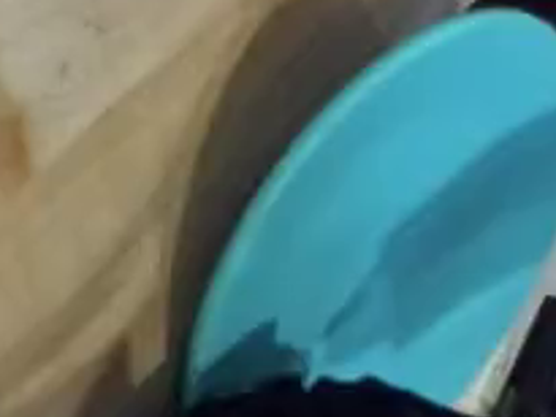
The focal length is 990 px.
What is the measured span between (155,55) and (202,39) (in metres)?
0.015

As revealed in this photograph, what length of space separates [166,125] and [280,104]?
4.4cm

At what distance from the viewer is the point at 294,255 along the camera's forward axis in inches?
7.34

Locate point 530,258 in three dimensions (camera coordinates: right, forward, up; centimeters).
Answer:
(5.3, 22.8, -1.1)

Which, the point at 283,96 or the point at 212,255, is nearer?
the point at 212,255

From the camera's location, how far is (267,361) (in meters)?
0.190

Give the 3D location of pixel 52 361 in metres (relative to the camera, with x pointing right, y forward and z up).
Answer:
(-0.033, 0.144, -0.023)

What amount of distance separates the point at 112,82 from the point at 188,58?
0.022m

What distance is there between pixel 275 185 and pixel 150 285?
30mm

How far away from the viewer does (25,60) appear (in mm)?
127

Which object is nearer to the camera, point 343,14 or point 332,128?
point 332,128

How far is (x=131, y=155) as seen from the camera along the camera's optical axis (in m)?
0.155

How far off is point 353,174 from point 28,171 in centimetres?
7.2

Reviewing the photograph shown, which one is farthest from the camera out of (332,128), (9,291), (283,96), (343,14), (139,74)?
(343,14)

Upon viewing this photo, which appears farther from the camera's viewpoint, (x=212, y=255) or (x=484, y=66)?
(x=484, y=66)

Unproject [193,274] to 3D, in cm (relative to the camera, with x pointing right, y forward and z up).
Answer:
(-1.4, 16.5, -1.1)

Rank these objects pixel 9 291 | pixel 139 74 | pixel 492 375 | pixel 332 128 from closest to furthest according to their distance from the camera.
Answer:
pixel 9 291 → pixel 139 74 → pixel 332 128 → pixel 492 375

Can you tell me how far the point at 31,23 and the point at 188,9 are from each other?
40 millimetres

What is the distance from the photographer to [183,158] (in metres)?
0.169

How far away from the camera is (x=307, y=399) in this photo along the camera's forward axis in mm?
178

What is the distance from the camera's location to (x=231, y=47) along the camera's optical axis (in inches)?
7.05

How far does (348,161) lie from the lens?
0.184 meters

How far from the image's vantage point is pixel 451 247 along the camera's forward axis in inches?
8.41
